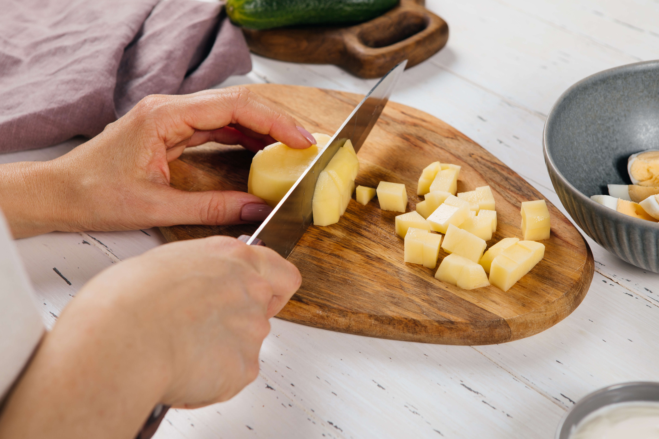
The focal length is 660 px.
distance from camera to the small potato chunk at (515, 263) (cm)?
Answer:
about 41.3 cm
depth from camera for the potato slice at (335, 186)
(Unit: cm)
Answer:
about 45.0 cm
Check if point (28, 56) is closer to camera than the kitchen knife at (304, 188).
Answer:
no
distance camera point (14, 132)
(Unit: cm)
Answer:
about 52.4 cm
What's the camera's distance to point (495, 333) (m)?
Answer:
about 0.403 m
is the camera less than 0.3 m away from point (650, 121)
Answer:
no
